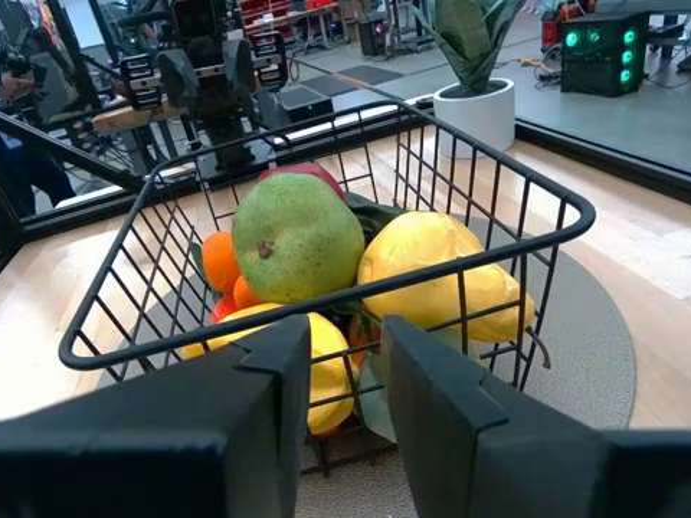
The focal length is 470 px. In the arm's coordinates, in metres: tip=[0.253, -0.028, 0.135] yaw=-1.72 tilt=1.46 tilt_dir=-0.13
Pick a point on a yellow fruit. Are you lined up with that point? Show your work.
Yellow fruit: pixel (423, 239)
Going straight down, the gripper lands: below the image
Error right in the image ≈ 0.043 m
Error up in the image ≈ 0.136 m
Image right, in the arm's axes = (cos(yaw), sin(yaw)) = (cos(-1.72), sin(-1.72)) = (-0.149, -0.989)
Image up, in the arm's axes = (-sin(yaw), cos(yaw)) = (0.989, -0.149)
Move = error right × image right + error up × image up = 0.043 × (-0.149, -0.989) + 0.136 × (0.989, -0.149) = (0.128, -0.063) m
Target = tip + move = (0.253, -0.028) + (0.128, -0.063) = (0.381, -0.091) m
Distance to move = √(0.128² + (-0.063)²) = 0.143 m
Lined up (within 0.02 m)? 0.143 ≥ 0.02, so no
